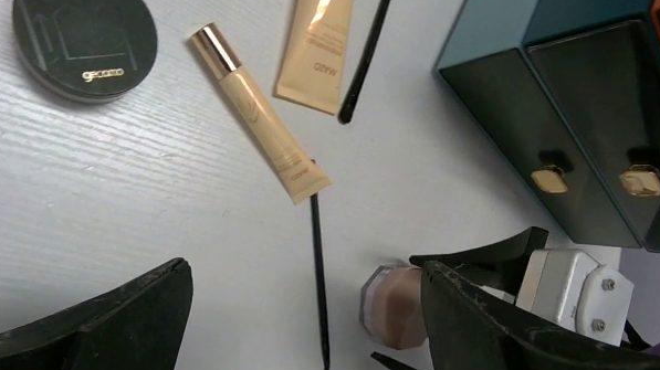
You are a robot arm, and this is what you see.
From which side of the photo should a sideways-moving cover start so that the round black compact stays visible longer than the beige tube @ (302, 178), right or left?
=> right
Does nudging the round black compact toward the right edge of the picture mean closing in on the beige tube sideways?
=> yes
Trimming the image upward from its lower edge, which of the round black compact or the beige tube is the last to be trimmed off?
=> the round black compact
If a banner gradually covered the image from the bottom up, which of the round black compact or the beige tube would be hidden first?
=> the beige tube
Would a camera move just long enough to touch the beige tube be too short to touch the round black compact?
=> no
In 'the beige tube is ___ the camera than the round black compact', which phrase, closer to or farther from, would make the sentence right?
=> farther from
